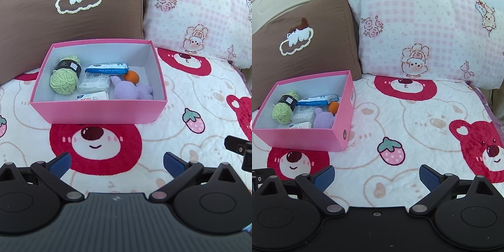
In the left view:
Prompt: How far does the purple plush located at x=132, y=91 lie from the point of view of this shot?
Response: 35.5 cm

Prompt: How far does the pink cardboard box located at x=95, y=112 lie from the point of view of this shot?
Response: 29.8 cm

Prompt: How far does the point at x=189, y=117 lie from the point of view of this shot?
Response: 37.6 cm

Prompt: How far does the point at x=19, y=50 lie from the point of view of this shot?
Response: 32.6 cm

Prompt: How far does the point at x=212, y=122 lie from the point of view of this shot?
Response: 37.3 cm

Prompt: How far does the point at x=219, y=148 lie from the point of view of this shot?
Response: 33.8 cm

